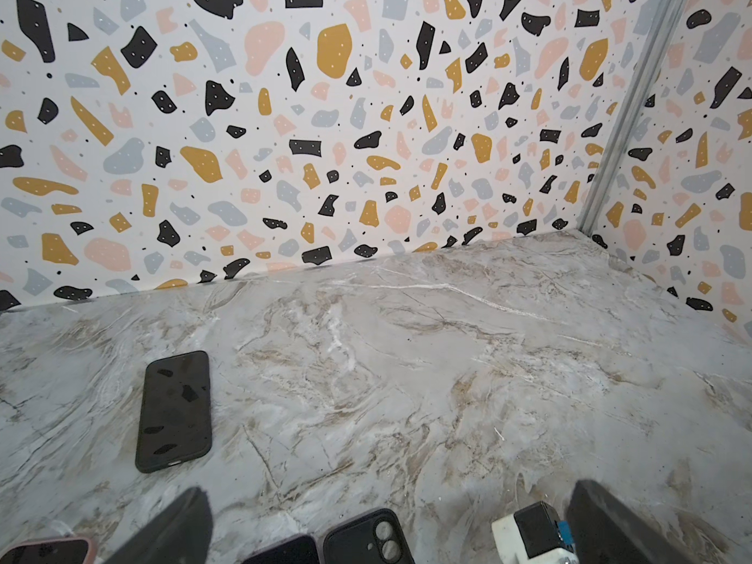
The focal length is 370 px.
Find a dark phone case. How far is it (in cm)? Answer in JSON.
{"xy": [175, 437], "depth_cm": 40.8}
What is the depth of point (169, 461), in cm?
38.9
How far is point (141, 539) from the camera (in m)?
0.074
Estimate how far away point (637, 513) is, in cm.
38.6
